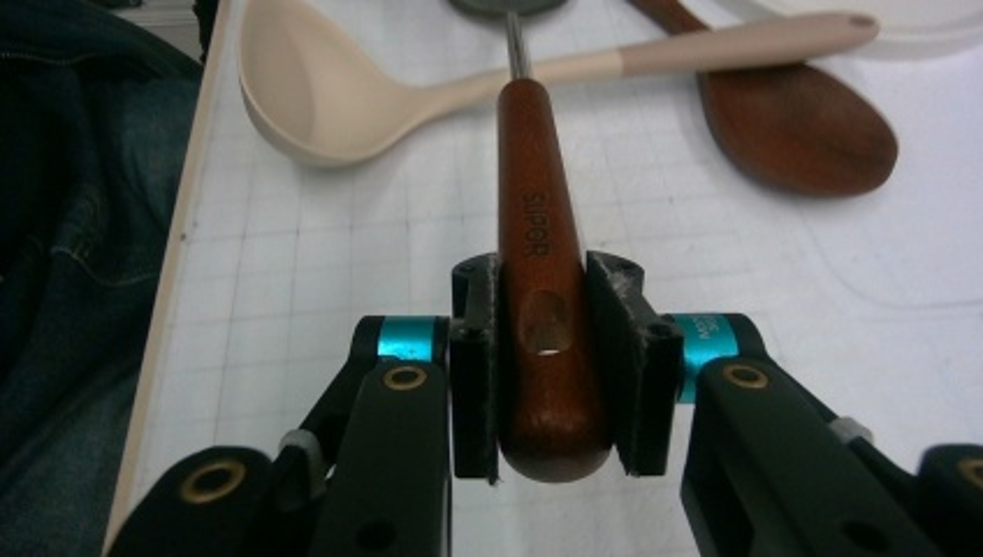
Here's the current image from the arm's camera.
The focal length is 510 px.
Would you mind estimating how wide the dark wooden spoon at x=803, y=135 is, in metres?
0.076 m or so.
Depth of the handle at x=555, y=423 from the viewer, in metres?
Around 0.082 m.
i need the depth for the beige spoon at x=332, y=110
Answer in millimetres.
249 mm.
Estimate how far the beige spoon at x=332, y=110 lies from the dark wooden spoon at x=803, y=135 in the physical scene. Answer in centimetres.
Looks like 22.4 cm.
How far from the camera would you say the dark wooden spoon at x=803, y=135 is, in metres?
About 0.232 m.
